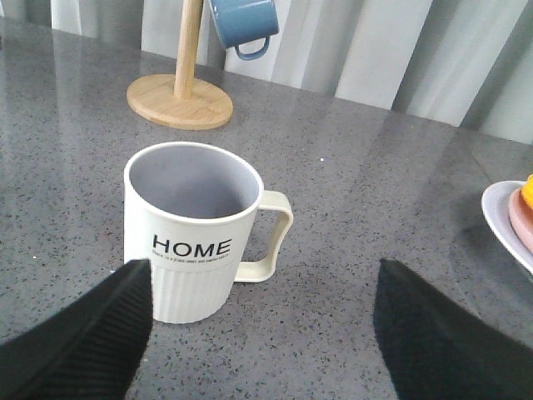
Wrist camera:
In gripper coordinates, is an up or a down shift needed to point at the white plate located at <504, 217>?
Go down.
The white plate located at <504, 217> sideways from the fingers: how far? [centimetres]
Maybe 24.1cm right.
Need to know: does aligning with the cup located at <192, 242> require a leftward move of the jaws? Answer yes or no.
yes
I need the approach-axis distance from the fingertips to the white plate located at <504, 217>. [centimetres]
Roughly 27.8cm.
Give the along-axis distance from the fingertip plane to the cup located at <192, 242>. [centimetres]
Looks like 10.0cm.
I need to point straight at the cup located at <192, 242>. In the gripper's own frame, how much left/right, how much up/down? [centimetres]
Go 4.1cm left and 3.3cm down.
